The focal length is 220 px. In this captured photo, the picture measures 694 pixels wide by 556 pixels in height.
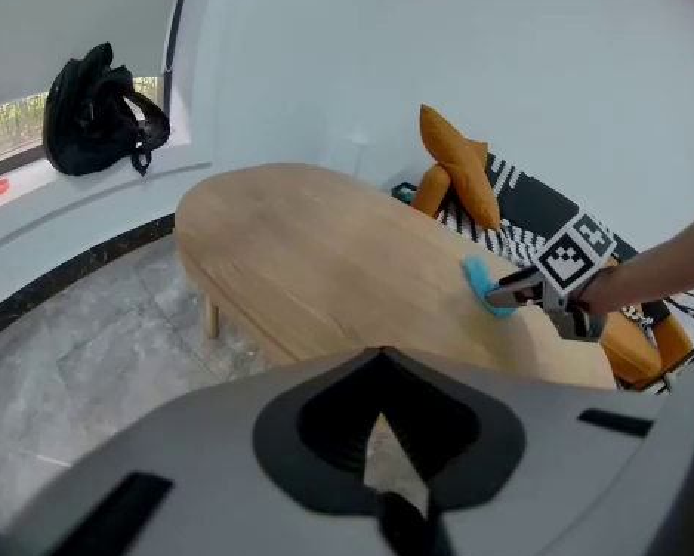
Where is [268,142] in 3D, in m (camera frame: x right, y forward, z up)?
(-0.434, 1.029, 0.696)

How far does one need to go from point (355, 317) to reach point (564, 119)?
4.977 ft

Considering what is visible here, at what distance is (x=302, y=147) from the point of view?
1.252 metres

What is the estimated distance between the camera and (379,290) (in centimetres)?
33.7

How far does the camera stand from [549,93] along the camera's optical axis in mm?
653

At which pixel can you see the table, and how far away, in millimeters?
[317,256], 355 millimeters

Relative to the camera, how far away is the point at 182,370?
1.882 ft

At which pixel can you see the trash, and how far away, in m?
(481, 281), 0.383 m

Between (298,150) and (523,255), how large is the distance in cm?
134.2

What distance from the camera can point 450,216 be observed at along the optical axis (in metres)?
0.820

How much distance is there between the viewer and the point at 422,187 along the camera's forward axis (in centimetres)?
74.5

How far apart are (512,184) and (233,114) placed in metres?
1.477

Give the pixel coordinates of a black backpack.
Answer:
[102, 108]

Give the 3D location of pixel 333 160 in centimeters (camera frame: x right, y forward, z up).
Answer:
(-11.5, 150.8, 86.2)

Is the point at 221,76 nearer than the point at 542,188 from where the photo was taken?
Yes

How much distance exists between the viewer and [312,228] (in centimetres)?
40.3

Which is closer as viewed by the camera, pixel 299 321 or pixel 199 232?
pixel 299 321

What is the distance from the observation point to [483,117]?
92.2cm

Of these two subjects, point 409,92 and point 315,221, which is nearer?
point 315,221

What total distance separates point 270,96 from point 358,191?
2.550ft
